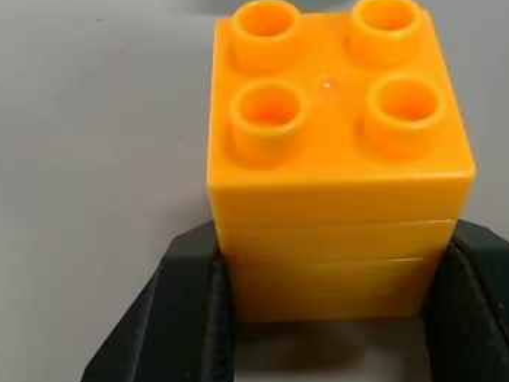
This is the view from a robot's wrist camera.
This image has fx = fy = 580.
[INFO] the yellow-orange cube @ <337, 147> aperture needed: 3 cm
[INFO] length (the yellow-orange cube @ <337, 147>): 5 cm
